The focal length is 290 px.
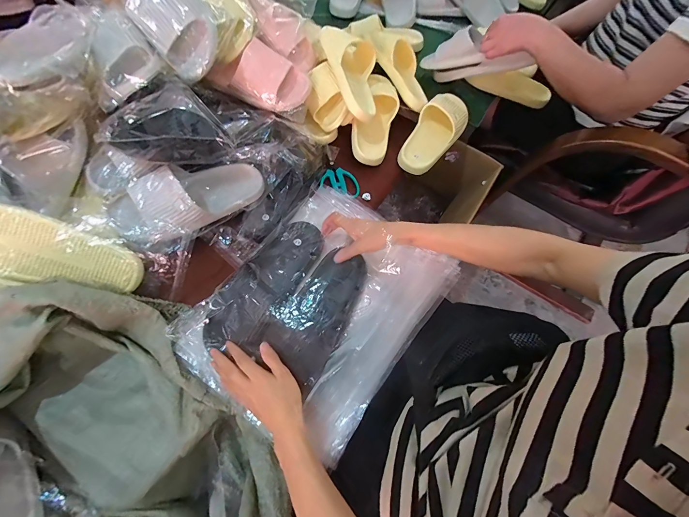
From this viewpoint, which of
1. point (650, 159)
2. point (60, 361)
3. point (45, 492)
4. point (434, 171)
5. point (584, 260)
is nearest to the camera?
point (584, 260)

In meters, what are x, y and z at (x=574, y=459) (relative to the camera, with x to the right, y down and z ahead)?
(0.169, 0.148, 0.213)

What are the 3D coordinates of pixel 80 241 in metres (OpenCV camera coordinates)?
(-0.411, -0.027, 0.450)

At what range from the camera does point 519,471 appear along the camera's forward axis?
0.773 feet

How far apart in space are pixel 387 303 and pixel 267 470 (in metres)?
0.305

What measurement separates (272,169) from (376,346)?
0.400 m

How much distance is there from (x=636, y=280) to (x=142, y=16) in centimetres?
76.2

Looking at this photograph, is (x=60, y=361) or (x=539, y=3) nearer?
(x=60, y=361)

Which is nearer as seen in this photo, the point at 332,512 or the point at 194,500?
the point at 332,512

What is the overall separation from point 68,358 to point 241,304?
290mm

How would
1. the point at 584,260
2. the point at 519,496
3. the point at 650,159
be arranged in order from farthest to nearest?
the point at 650,159 → the point at 584,260 → the point at 519,496

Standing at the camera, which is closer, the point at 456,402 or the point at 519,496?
the point at 519,496

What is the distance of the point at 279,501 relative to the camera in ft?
1.292

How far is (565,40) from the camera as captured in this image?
601mm

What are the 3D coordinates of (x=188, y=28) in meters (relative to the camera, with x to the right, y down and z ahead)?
(-0.262, -0.388, 0.488)

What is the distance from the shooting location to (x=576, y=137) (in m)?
0.679

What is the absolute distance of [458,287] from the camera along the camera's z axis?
1149 mm

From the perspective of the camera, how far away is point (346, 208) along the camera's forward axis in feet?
1.974

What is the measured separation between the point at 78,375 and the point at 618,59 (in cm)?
125.9

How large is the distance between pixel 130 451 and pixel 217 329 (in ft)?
0.683

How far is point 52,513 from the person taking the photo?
1.309 ft

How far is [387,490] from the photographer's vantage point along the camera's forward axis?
37.5cm

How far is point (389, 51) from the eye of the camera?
702 millimetres
